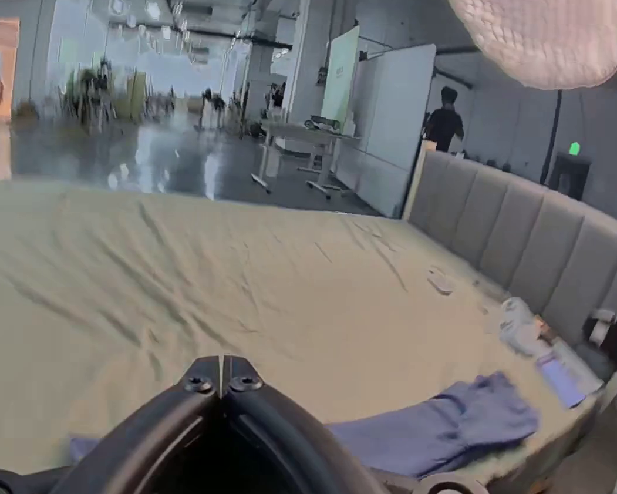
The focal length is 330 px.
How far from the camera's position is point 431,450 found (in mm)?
417

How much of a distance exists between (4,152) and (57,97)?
10.111ft

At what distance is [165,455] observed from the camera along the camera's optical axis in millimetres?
65

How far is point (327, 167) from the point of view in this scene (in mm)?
4290

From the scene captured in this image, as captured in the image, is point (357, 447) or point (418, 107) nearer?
point (357, 447)

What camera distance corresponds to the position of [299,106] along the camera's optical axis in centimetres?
592.0

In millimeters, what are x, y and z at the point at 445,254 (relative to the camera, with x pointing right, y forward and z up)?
(540, 1262, -38)

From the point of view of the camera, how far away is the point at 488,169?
3.782 ft

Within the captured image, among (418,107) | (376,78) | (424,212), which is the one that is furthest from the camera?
(376,78)

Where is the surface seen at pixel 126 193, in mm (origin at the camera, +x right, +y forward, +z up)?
(-631, 1035, 183)

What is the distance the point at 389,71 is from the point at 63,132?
16.570ft

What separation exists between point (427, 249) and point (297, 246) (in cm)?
55.5

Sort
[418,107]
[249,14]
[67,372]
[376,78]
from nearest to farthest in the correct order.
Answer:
[67,372] < [418,107] < [376,78] < [249,14]

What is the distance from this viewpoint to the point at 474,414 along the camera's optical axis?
49.7 centimetres

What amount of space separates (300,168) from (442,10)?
20.513 feet

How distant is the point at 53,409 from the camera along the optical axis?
0.955 ft

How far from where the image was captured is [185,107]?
6445mm

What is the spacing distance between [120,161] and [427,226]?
3.451m

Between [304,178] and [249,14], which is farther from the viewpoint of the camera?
[249,14]

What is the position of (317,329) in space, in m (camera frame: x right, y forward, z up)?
(0.022, 0.643, -0.158)

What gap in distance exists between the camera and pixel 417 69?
2.923 meters

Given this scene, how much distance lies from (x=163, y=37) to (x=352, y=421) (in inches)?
308.14

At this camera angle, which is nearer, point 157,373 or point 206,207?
point 157,373
